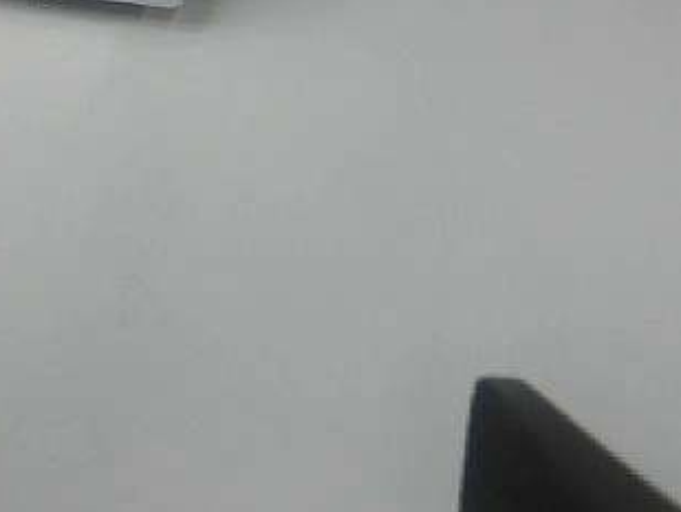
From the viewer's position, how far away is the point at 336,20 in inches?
20.47

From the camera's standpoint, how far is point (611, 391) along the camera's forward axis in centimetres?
41.6

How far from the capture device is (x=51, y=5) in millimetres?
516

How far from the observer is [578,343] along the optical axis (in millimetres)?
426

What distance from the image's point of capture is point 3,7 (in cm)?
51.3

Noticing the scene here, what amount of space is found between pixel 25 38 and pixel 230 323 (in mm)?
184

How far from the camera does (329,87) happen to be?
494mm

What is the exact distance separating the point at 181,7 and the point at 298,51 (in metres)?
0.06

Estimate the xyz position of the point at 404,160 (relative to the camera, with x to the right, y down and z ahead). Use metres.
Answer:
(0.027, -0.041, 0.473)

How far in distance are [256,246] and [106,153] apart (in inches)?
3.18

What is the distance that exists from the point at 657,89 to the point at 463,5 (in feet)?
0.32

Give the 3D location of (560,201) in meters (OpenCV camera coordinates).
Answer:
(0.090, -0.023, 0.466)

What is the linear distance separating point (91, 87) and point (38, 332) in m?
0.13

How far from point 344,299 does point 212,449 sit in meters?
0.08

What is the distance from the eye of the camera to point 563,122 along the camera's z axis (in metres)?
0.49

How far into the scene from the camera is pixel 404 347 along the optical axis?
0.42 m

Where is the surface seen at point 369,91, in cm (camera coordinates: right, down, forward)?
(1.3, -7.4, 49.4)

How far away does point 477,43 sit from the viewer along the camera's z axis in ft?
1.70
